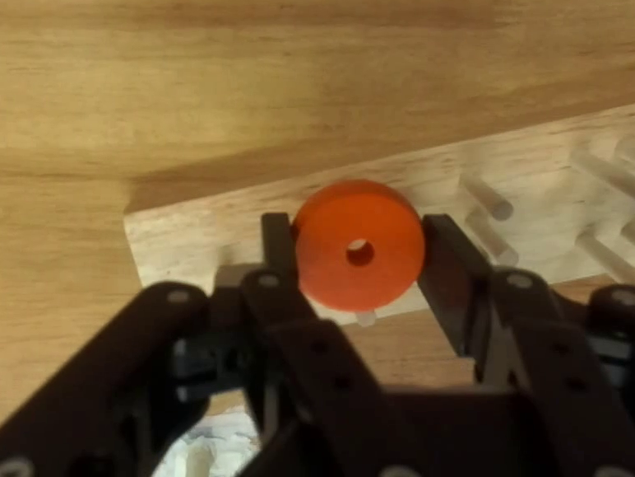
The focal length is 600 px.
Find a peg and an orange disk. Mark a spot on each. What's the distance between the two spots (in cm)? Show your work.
Peg: at (614, 177), depth ≈ 17.5 cm
Orange disk: at (359, 226), depth ≈ 15.7 cm
Gap across the image ≈ 7.8 cm
Depth gap = 17.5 - 15.7 = 1.8 cm
Total distance = √(gap across the image² + depth gap²) = √(7.8² + 1.8²) = 8.0 cm
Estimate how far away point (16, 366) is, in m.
0.217
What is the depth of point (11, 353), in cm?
21.5
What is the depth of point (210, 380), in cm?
11.9
